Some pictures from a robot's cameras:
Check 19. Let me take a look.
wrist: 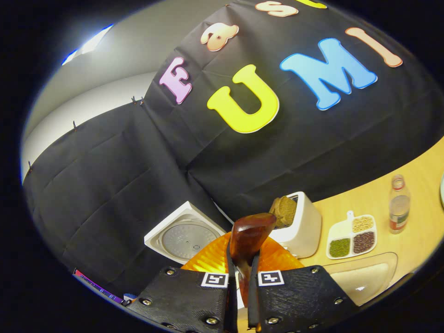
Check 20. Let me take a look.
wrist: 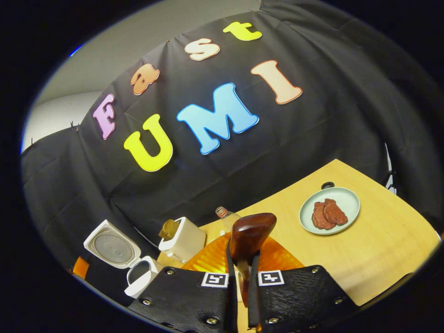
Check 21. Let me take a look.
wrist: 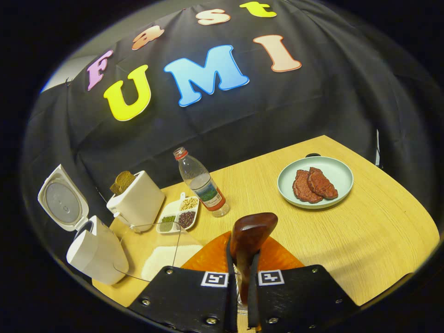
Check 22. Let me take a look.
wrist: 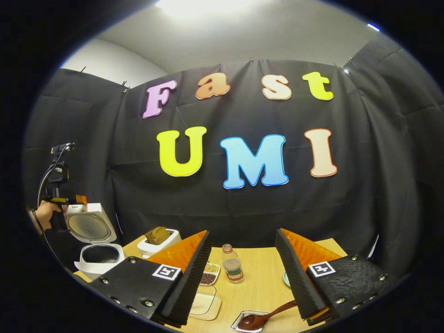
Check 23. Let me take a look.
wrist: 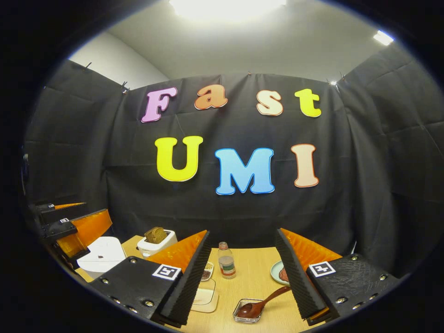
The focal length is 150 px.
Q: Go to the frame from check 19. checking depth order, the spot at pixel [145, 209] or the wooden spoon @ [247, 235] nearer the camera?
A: The wooden spoon @ [247, 235] is closest.
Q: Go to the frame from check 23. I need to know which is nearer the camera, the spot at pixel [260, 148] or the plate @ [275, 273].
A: The nearer one is the plate @ [275, 273].
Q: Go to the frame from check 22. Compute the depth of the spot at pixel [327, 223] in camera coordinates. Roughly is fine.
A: I'd estimate 61 cm.
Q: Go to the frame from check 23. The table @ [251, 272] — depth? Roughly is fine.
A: 46 cm.
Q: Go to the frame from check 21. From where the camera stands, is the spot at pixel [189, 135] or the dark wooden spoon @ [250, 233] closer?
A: The dark wooden spoon @ [250, 233] is closest.
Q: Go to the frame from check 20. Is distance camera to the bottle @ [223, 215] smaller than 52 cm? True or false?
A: true
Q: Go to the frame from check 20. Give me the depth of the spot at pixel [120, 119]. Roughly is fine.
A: The camera is 78 cm from the spot at pixel [120, 119].
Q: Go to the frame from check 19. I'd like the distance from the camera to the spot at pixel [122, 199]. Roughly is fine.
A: About 107 cm from the camera.
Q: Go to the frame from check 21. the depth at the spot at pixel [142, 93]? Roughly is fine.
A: Looks like 58 cm.
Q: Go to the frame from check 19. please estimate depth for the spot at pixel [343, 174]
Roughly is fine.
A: Roughly 53 cm from the viewpoint.
